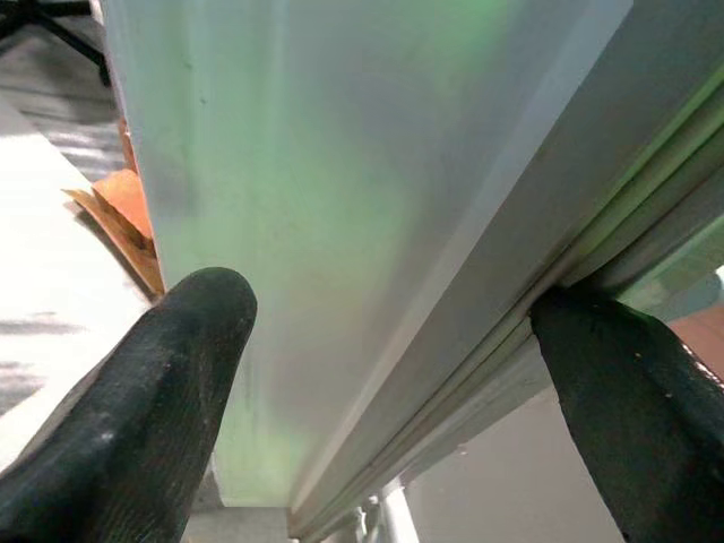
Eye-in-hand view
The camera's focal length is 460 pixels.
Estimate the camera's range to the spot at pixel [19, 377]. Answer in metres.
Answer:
0.795 metres
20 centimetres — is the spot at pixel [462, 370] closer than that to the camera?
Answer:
Yes
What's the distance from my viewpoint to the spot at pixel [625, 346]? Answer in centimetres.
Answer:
7.2 centimetres
